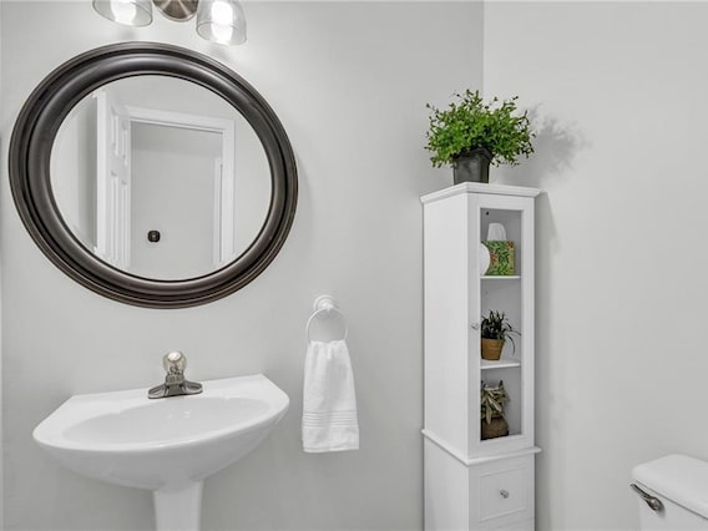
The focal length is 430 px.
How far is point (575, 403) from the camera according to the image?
1.41 metres

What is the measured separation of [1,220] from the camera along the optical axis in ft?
3.89

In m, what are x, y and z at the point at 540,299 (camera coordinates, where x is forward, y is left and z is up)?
(1.54, -0.65, -0.12)

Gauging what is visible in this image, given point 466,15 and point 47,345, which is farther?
point 466,15

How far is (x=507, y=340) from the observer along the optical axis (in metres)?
1.59

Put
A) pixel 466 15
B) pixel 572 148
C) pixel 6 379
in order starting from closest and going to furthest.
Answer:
pixel 6 379 < pixel 572 148 < pixel 466 15

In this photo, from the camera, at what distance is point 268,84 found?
147 cm

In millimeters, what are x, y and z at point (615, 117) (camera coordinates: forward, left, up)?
(1289, -756, 429)

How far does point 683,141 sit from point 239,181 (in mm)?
1245

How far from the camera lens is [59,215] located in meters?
1.23

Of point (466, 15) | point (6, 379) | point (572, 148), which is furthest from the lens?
point (466, 15)

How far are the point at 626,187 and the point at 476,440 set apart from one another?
886 millimetres

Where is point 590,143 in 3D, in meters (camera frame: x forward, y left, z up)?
(1.36, -0.72, 0.37)

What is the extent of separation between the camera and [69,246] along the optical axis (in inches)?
48.4

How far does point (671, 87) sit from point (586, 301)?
0.62 metres

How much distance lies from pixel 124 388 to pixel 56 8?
1.13 meters

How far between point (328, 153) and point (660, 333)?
113 cm

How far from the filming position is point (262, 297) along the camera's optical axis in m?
1.46

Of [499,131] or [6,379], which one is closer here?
[6,379]

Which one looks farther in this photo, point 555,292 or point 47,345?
point 555,292

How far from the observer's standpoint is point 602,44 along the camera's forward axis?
4.36 ft

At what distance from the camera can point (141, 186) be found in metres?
1.33

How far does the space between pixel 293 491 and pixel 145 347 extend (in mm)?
709
